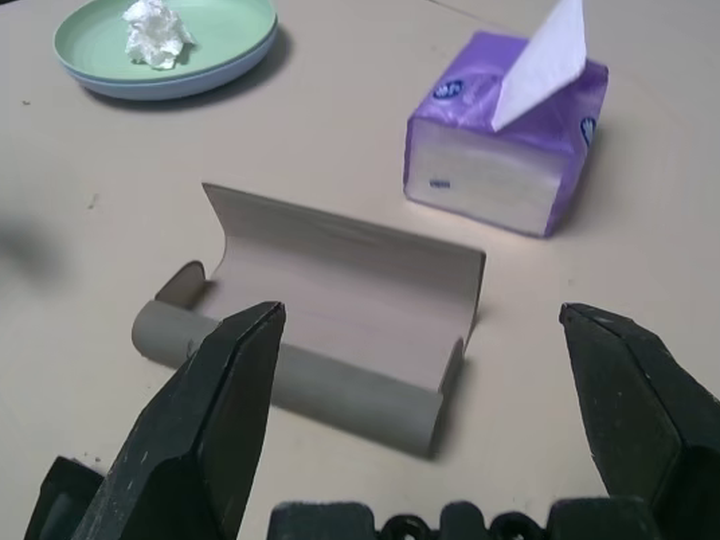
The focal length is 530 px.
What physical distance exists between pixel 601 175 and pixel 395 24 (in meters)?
0.271

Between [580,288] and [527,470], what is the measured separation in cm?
11.2

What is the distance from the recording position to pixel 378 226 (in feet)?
0.841

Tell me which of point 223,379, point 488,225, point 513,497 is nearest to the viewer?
point 223,379

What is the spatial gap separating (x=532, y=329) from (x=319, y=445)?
123mm

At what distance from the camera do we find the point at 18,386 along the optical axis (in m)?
0.258

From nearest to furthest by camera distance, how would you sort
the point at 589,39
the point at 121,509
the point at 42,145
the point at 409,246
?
the point at 121,509
the point at 409,246
the point at 42,145
the point at 589,39

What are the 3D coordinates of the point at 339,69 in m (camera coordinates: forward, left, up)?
(0.460, 0.017, 0.175)

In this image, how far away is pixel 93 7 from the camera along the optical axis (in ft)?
1.610

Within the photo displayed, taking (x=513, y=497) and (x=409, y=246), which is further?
(x=409, y=246)

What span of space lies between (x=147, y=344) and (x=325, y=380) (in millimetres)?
92

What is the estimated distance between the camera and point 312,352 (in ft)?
0.794

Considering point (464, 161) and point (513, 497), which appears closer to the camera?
point (513, 497)

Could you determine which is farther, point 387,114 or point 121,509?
point 387,114

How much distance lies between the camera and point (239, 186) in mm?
358

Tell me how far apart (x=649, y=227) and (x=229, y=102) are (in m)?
0.323

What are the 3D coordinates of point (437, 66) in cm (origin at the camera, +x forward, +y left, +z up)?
(45.8, -6.8, 17.7)

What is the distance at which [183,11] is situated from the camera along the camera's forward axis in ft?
1.697

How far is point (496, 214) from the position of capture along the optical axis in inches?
12.46

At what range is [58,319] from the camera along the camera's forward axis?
0.936 feet

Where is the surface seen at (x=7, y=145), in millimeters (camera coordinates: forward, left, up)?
(398, 264, 93)

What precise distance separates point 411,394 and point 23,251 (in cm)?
25.6

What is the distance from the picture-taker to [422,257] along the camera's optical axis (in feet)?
0.849
